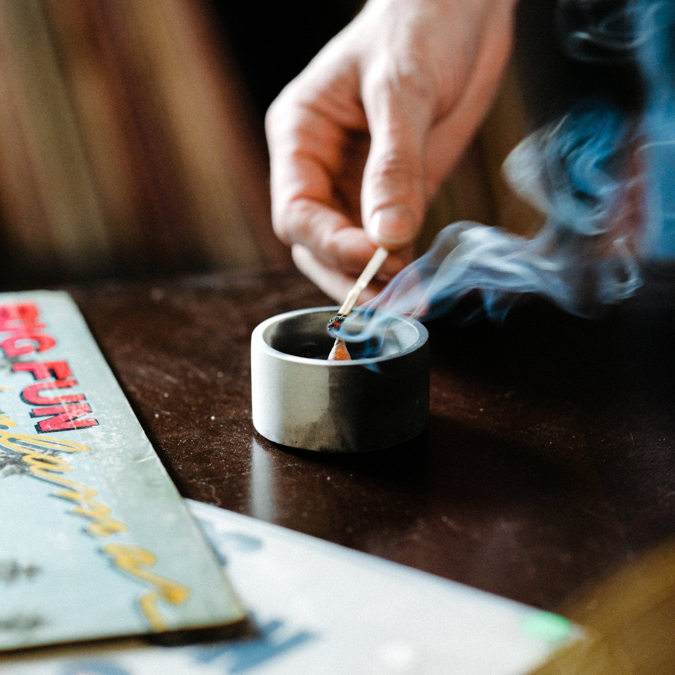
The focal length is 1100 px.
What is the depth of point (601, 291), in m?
0.636
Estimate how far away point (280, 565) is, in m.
0.386
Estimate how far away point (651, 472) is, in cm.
44.1
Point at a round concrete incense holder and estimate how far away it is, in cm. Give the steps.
Pixel: (337, 385)
Edges: (251, 376), (428, 394)
Apparent size = sqrt((428 - 251)^2 + (394 - 376)^2) = 178 px
Physical size ≈ 7.2 cm
Depth = focal length * physical size / apparent size = 1100 * 7.2 / 178 = 44.5 cm
